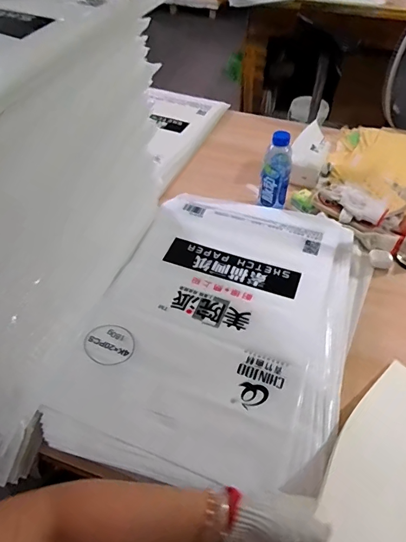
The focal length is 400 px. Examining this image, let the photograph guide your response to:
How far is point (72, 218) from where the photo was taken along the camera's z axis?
588 mm

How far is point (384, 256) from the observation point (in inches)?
35.35

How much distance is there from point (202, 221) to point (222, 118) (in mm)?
519

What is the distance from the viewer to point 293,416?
614 millimetres

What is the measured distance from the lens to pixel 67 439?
1.921 ft

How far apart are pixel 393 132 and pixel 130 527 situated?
4.134 ft

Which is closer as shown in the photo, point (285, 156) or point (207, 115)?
point (285, 156)

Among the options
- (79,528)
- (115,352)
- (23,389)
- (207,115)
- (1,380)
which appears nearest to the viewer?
(79,528)

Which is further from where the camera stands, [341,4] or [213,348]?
[341,4]

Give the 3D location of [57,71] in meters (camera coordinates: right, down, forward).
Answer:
(-0.163, -0.223, 0.451)

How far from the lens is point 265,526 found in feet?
1.313

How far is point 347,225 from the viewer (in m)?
0.936

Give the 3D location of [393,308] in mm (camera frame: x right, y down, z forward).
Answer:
(384, 75, 813)

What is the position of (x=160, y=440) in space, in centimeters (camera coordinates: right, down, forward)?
(-6.4, 25.7, 60.9)

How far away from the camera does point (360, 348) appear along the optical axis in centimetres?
74.0

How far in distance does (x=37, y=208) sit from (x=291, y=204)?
0.686 m

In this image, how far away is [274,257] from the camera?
837mm

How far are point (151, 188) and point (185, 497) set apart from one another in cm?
61.1

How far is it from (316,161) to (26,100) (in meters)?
0.808

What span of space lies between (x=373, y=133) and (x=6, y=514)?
4.224 ft

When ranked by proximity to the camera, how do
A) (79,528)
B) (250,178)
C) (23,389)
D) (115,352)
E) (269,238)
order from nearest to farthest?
(79,528) < (23,389) < (115,352) < (269,238) < (250,178)

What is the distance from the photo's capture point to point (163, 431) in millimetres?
618

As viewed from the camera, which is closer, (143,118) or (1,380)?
(1,380)
